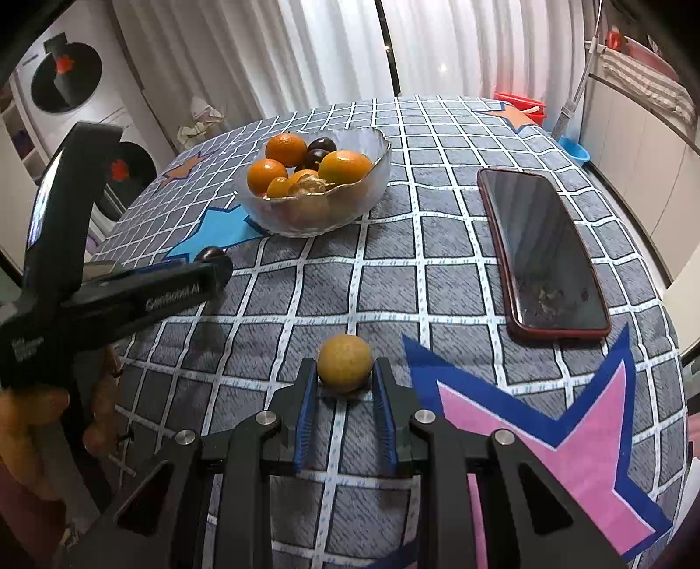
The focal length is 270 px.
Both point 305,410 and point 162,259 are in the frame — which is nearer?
point 305,410

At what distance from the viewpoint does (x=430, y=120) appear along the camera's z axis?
30.3 cm

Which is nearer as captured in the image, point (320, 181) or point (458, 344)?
point (458, 344)

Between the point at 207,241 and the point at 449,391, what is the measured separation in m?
0.24

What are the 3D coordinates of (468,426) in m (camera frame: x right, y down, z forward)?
(0.057, 0.058, 0.103)

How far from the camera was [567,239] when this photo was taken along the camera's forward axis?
0.14 m

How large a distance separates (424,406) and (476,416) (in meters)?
0.03

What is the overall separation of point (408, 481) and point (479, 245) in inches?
5.78

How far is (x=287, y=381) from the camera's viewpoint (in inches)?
5.36

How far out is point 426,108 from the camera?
338 mm

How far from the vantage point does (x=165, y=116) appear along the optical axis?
1258 mm

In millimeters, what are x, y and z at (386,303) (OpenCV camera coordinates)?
(24, 2, 151)

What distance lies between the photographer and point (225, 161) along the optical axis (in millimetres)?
363

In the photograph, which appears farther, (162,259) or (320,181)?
(162,259)

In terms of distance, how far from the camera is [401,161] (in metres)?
0.24

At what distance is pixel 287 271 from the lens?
182 millimetres

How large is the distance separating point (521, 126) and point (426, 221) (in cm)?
28.2

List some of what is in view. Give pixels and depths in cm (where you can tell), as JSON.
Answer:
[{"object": "red case", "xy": [543, 254], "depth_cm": 13.8}, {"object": "pink star", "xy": [568, 459]}, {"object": "yellow-brown round fruit", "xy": [345, 362], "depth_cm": 11.0}]
